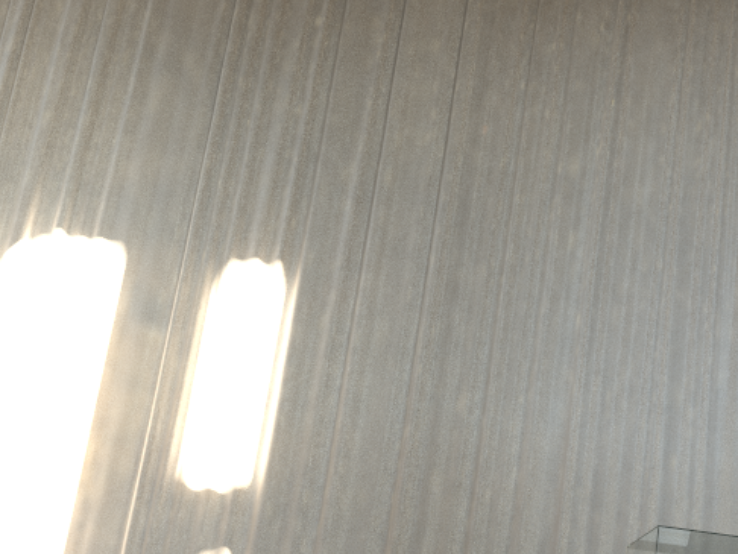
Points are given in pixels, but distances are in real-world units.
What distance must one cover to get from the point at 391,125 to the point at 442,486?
10.9ft

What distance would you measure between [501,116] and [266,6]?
2.41 meters

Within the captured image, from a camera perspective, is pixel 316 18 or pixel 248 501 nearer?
pixel 248 501

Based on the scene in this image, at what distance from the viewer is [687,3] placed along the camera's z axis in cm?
1255

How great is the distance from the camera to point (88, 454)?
37.6ft

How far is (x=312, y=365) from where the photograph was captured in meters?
11.6

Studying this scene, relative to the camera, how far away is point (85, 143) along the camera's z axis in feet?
40.2

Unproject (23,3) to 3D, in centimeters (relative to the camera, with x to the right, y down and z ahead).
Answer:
(-309, -246, 1267)

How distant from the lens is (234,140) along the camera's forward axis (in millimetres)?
12227

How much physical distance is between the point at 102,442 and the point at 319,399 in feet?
6.03

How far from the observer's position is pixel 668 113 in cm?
1215

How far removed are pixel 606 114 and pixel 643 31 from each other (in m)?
0.96

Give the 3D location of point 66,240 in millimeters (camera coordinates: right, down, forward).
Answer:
(-2609, -305, 12037)

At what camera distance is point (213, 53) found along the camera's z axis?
12496 mm

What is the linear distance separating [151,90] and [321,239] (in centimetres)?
209

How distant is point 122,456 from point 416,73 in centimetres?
431

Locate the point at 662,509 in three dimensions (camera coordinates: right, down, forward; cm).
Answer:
(250, 198, 1112)

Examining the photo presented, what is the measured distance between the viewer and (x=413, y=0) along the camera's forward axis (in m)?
12.6

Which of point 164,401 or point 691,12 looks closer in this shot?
point 164,401

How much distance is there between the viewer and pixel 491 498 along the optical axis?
36.8ft
